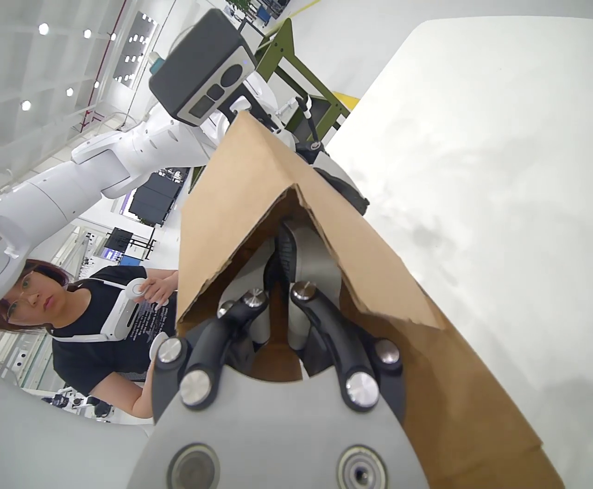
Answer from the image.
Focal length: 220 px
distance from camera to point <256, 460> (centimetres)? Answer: The camera is 4.5 centimetres from point <256, 460>.
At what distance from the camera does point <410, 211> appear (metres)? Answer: Roughly 0.316 metres.
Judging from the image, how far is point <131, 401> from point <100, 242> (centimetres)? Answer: Estimated: 402.8 centimetres.
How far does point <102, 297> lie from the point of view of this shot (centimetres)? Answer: Maybe 62.3 centimetres.
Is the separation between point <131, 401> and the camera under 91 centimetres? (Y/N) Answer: Y
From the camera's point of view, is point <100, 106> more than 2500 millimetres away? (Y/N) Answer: Y
